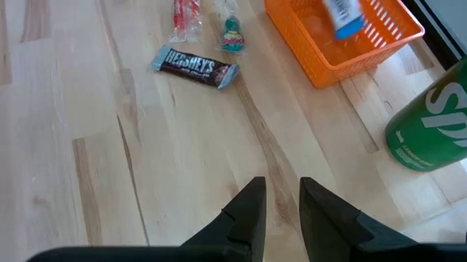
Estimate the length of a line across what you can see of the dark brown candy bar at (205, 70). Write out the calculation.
Real size ≈ 8.8 cm
Edge pixels: (155, 56), (233, 78)
Apparent size = sqrt((233 - 155)^2 + (78 - 56)^2) = 81 px
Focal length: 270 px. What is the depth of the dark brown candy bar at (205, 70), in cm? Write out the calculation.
Depth = focal length * real size / apparent size = 270 * 8.8 / 81 = 29.3 cm
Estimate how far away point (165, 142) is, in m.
0.25
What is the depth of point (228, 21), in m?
0.30
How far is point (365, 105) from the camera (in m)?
0.29
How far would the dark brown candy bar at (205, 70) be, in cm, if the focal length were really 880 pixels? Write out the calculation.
Depth = focal length * real size / apparent size = 880 * 8.8 / 81 = 95.6 cm
